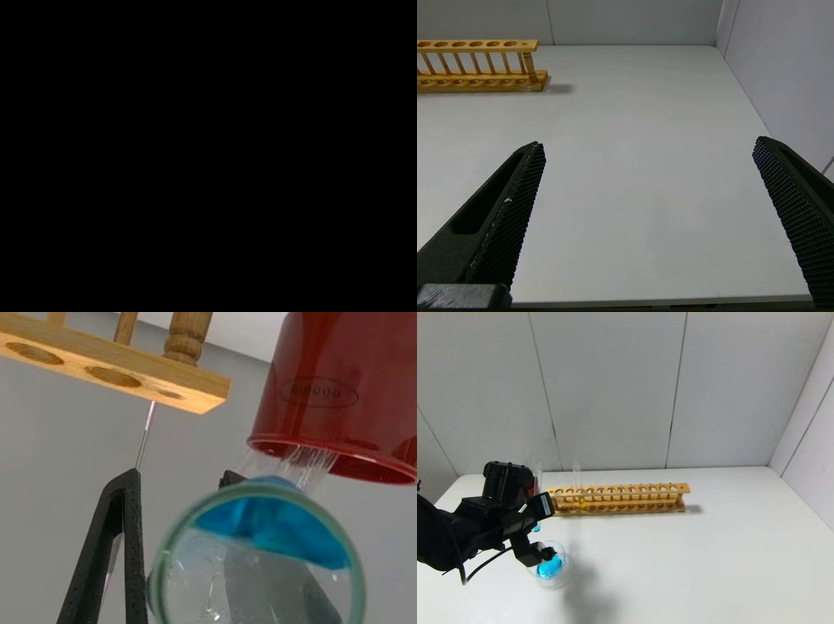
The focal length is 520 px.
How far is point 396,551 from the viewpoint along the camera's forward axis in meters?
0.47

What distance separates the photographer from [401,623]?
0.47 meters

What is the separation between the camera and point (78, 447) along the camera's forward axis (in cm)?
39.6

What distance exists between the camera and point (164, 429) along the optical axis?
0.42 m

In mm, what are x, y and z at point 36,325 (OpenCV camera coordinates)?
(-60, -49, 178)

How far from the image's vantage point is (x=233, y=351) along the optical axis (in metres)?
0.43

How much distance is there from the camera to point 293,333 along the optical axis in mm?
248

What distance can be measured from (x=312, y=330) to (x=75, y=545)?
24.5cm

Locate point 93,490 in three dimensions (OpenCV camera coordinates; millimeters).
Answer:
(-90, 17, 398)

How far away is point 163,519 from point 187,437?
0.07 m

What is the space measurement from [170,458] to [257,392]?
90 mm

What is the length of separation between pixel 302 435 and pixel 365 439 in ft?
0.08

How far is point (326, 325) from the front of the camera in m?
0.23

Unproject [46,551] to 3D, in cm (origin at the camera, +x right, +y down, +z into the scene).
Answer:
(-12.5, 6.4, 38.7)

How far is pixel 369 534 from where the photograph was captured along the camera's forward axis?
1.532ft

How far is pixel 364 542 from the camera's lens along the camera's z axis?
46.6 centimetres
